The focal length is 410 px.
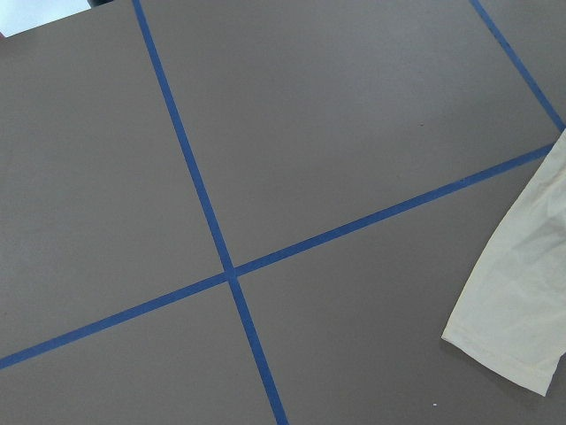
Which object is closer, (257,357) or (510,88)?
(257,357)

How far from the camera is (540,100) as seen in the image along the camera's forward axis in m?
0.474

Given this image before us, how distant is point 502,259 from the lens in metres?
0.413

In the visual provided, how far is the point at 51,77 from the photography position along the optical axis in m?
0.510

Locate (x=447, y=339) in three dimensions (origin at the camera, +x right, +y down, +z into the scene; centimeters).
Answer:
(15.6, 11.8, 39.0)

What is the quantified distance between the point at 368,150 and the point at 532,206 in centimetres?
18.0

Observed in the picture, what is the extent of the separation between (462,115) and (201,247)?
12.95 inches

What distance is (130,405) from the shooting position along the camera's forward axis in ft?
1.272

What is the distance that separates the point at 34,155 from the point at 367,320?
41.6 centimetres

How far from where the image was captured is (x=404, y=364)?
1.279ft

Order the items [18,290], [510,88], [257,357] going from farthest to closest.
1. [510,88]
2. [18,290]
3. [257,357]

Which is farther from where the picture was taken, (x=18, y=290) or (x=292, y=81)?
(x=292, y=81)

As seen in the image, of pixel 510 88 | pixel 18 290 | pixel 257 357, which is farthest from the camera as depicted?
pixel 510 88

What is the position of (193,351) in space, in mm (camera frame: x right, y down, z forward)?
(-88, 133, 401)

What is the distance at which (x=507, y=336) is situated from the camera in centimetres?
39.1

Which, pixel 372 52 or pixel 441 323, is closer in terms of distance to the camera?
pixel 441 323

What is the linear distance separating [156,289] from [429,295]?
0.902 feet

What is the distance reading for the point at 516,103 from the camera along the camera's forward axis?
1.554ft

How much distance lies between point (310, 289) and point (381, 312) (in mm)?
73

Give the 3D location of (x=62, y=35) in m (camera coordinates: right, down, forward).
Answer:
(-0.286, -0.232, 0.530)

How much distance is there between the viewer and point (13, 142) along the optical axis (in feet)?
1.584

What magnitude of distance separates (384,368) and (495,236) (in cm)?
17.6

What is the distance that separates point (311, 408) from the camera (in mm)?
381
